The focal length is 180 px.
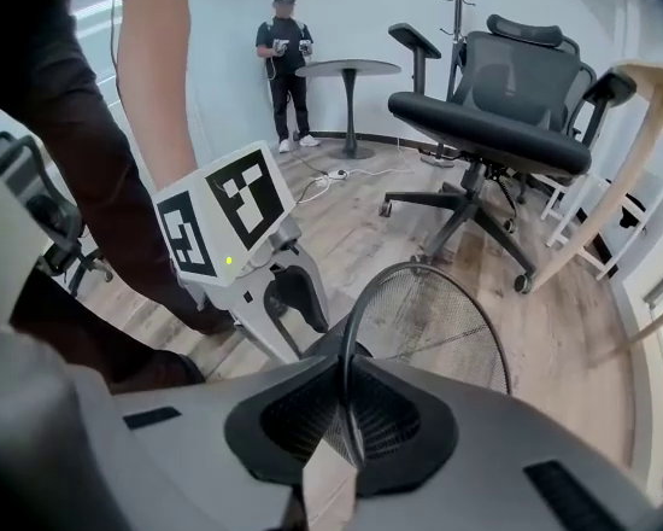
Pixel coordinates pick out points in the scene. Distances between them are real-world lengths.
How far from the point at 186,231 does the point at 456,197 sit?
0.78 meters

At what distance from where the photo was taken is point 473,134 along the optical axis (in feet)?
0.86

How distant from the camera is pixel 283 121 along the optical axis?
1.75 metres

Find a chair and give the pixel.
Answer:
[492, 112]

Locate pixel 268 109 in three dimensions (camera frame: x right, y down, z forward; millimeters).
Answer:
(-832, -1966, 1875)

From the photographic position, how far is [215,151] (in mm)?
1642

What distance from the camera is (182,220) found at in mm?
91

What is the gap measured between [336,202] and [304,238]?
0.32 metres

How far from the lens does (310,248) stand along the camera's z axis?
0.69 meters

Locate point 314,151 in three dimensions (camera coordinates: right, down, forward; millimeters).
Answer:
(-192, -1160, 1706)

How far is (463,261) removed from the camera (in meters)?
0.57

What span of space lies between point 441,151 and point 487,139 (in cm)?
141.7

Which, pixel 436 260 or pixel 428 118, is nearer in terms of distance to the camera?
pixel 428 118

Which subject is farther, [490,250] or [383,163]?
[383,163]

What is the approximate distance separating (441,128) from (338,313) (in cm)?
52.5

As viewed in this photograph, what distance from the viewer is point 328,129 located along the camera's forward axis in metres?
2.10

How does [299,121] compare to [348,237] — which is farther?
[299,121]

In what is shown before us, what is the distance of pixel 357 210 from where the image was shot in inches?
33.42
